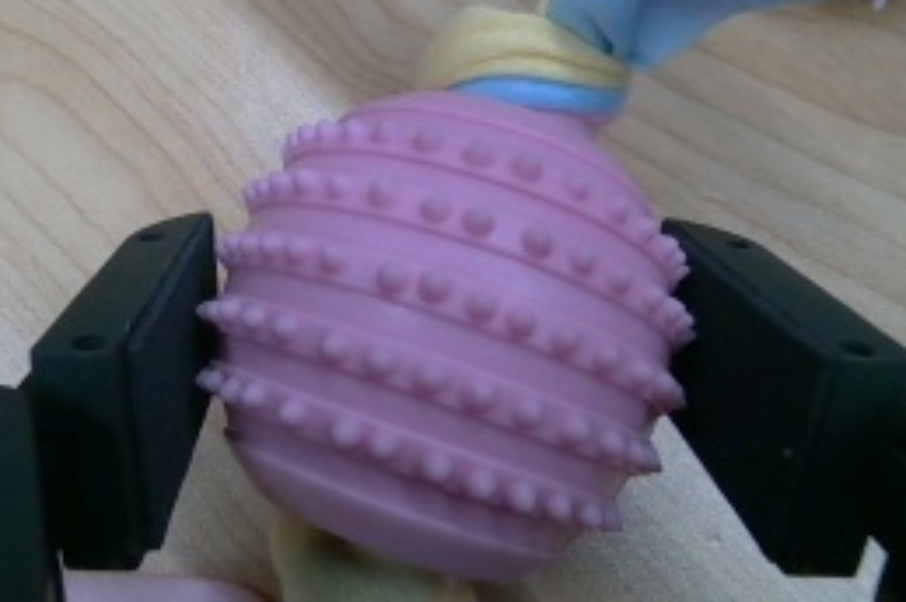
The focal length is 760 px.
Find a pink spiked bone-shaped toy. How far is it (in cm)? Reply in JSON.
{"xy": [449, 316], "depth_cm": 6.5}
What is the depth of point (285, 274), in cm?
7.2
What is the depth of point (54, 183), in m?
0.132
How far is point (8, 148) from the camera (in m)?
0.134
